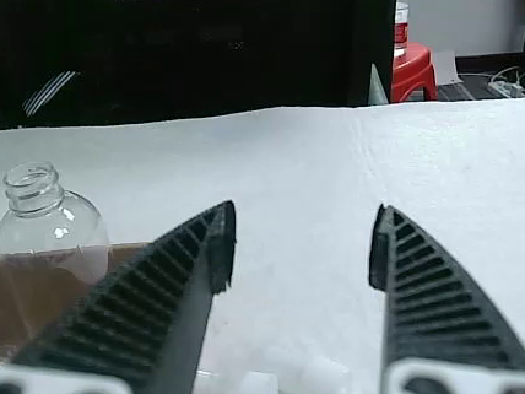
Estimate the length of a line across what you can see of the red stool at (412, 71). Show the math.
Real size ≈ 13.6 cm
Edge pixels: (411, 42), (414, 89)
Size in pixels = √((414 - 411)² + (89 - 42)²) = 47 px
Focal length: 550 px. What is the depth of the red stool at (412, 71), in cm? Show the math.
Distance from the camera = focal length × real size / size in pixels = 550 × 13.6 / 47 = 159.1 cm
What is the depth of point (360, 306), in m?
0.305
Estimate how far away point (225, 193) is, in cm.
39.1
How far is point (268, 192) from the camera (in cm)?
39.1
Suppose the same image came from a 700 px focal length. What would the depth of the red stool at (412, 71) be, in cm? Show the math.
Distance from the camera = focal length × real size / size in pixels = 700 × 13.6 / 47 = 202.6 cm
